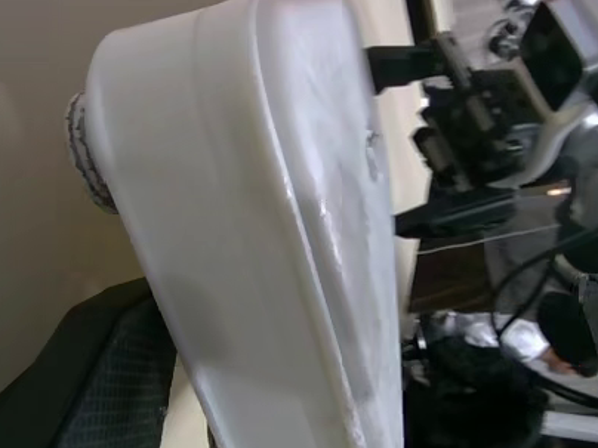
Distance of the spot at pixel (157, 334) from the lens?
8.3 centimeters
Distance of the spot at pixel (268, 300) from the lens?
7.6 centimeters
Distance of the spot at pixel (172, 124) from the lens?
7.1 centimeters
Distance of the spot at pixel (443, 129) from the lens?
27.3 centimeters
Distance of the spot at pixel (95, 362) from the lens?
6.6 centimeters
